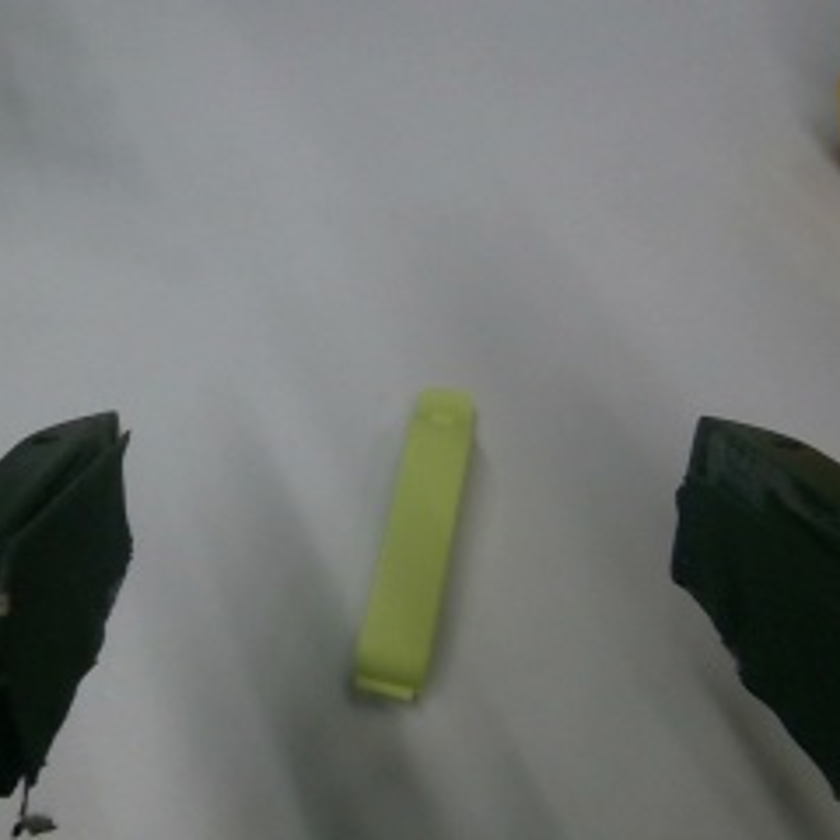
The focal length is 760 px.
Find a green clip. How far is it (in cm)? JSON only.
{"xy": [418, 540], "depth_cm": 14.6}
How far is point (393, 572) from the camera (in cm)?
14.4
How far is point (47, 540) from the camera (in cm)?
7.3
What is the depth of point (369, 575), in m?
0.153
